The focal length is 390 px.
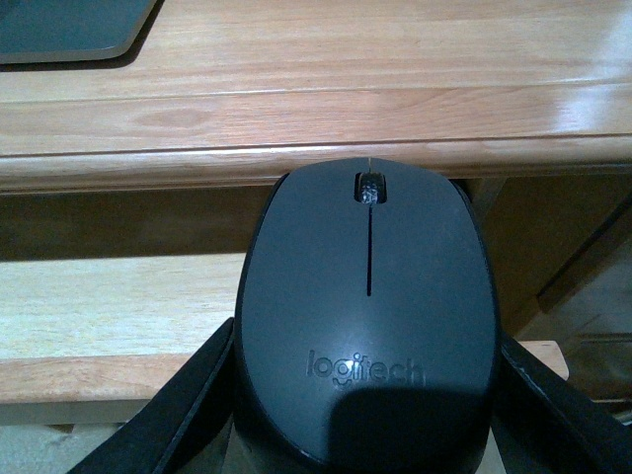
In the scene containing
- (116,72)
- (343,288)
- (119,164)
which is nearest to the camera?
(343,288)

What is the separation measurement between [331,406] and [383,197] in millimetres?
49

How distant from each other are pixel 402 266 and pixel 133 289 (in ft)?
0.62

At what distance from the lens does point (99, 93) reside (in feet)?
0.66

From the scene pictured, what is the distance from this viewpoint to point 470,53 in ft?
0.70

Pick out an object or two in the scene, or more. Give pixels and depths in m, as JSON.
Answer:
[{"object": "mouse", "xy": [367, 297], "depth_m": 0.080}]

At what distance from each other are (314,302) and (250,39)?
0.20 m

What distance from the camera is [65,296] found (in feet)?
0.73

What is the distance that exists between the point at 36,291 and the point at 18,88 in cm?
11.2

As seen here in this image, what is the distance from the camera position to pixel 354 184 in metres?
0.10

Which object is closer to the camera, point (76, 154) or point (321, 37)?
point (76, 154)

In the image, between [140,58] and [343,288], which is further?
[140,58]

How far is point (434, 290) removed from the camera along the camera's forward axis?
8.0 cm

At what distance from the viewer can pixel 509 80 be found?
19.8 cm

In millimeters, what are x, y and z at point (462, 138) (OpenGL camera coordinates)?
(65, 46, -174)

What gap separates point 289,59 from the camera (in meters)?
0.21

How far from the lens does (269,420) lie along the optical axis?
71mm

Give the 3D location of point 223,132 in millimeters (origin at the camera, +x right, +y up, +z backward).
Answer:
(-42, 50, -179)
